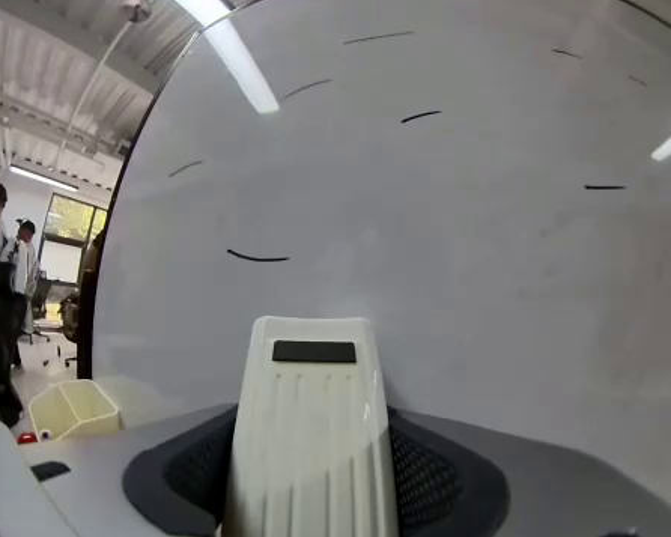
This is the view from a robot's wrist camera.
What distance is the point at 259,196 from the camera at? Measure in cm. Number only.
16.0

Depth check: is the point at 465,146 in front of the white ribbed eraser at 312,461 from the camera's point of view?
no

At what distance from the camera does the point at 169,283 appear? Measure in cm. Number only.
17.5

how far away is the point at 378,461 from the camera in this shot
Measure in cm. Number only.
6.0

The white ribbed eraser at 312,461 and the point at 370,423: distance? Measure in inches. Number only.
0.9

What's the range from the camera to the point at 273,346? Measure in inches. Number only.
3.3

